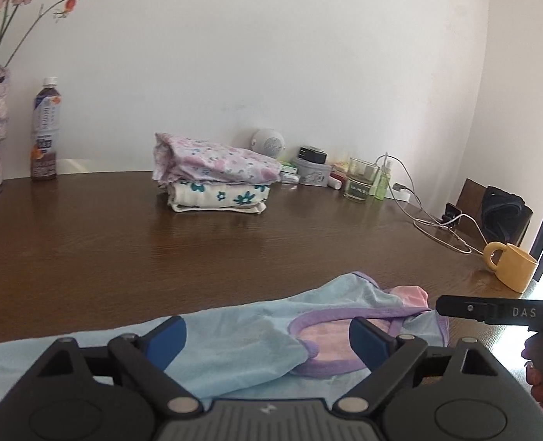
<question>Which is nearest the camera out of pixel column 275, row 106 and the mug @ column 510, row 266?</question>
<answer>mug @ column 510, row 266</answer>
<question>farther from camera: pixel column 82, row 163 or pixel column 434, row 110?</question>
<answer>pixel column 434, row 110</answer>
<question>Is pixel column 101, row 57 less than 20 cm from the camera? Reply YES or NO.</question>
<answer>NO</answer>
